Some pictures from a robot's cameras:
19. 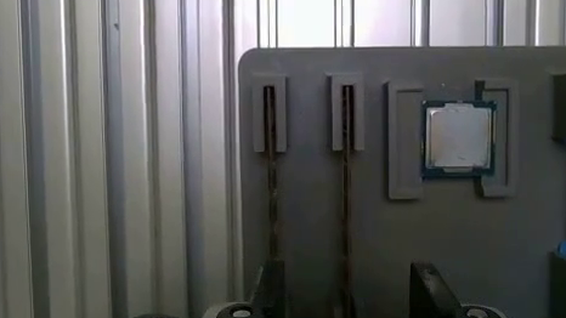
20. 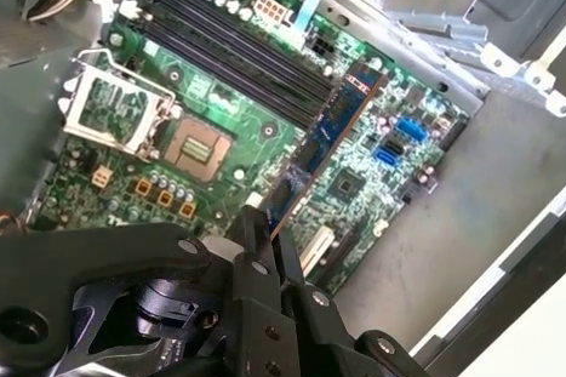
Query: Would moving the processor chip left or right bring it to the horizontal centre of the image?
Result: right
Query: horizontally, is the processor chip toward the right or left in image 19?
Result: right
